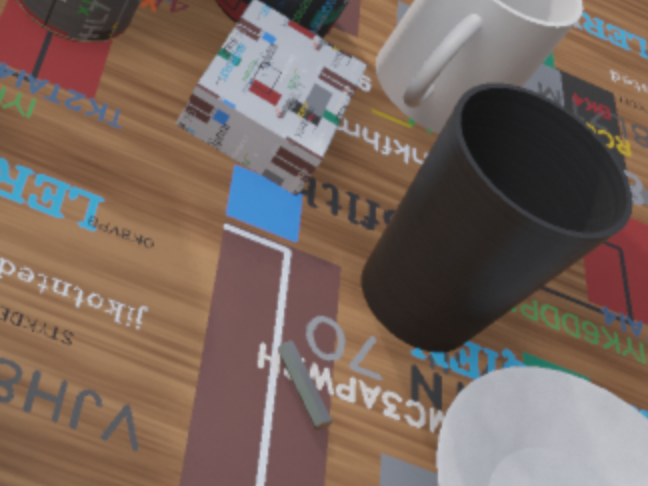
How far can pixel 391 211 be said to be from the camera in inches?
25.10

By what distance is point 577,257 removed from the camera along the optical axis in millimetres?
527

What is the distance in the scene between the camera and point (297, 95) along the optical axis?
61.3 cm

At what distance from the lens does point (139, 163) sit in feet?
1.881

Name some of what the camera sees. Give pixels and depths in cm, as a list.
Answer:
- box (273, 97): 60.4 cm

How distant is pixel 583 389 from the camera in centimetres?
59.1

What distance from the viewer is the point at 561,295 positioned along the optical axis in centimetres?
65.9
